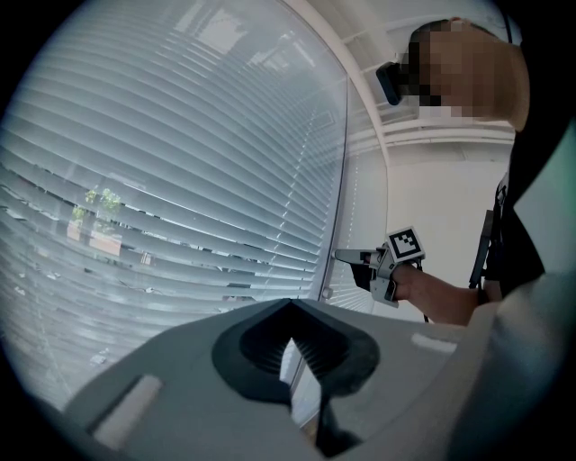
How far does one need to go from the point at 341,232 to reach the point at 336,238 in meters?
0.045

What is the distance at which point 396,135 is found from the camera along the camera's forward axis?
1.308 metres

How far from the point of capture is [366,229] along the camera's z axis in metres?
0.674

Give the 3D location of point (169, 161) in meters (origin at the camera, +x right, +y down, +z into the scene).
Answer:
(-0.144, -0.083, 0.121)

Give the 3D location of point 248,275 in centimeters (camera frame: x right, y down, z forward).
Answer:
(-6.8, 7.4, 21.4)

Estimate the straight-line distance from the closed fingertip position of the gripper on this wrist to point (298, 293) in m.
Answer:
0.218

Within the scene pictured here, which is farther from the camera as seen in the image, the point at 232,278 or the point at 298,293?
the point at 298,293

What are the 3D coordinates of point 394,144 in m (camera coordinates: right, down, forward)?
(1.419, -1.165, 1.390)

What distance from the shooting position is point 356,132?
59.8 cm

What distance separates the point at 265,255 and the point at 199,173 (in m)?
0.164

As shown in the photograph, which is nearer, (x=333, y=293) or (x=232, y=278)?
(x=232, y=278)

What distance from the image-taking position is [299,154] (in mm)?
292

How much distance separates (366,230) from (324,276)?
45.6cm

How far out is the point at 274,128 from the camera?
9.30 inches

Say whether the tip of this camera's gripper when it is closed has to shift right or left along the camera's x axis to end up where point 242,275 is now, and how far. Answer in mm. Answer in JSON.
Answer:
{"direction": "left", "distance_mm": 84}

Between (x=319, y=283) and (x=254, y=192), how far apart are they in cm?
29.0

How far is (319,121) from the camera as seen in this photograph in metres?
0.348

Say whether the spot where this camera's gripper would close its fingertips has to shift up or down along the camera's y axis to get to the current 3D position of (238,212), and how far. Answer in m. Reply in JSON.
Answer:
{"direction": "up", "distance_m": 0.080}

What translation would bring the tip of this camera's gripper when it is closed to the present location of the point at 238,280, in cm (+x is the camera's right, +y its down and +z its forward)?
(-9.0, 2.6, 9.0)

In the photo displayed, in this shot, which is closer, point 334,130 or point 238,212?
point 238,212

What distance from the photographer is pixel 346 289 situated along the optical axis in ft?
1.675

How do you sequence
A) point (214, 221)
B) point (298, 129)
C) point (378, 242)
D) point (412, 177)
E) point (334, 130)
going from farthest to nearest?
point (412, 177) → point (378, 242) → point (334, 130) → point (298, 129) → point (214, 221)

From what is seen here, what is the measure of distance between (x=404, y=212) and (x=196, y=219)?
167.1 centimetres

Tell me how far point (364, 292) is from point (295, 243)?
70.1 centimetres

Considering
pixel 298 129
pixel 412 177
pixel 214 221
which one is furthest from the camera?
pixel 412 177

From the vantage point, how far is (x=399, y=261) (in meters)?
0.209

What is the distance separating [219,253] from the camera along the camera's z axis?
0.584ft
